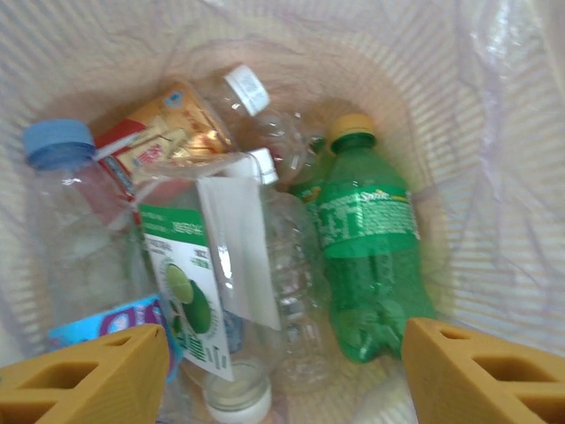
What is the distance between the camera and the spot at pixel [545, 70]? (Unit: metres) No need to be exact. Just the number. 0.12
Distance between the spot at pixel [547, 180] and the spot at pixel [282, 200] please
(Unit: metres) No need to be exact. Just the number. 0.13
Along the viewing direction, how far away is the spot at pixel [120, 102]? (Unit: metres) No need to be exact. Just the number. 0.22
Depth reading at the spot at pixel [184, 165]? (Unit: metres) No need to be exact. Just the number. 0.18
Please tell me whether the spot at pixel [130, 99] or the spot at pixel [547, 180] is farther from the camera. spot at pixel [130, 99]
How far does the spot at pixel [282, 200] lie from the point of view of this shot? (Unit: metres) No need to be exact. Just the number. 0.22
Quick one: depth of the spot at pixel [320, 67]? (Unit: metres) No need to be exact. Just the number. 0.23
